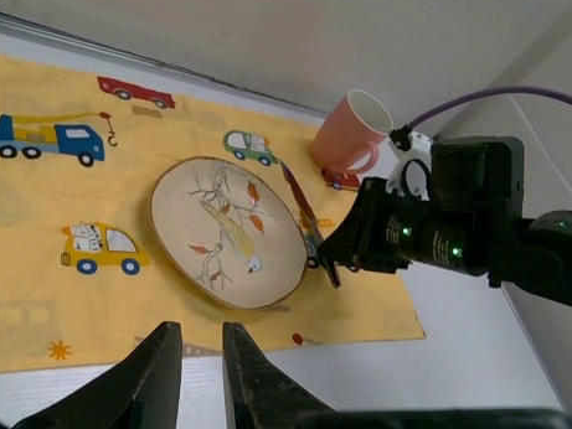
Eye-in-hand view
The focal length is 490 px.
the salmon-pink mug at (359,124) width estimate	3 inches
the plate at (223,227) width estimate	8 inches
depth to the salmon-pink mug at (359,124)	26 inches
lens-to-plate at (223,227) distance	22 inches
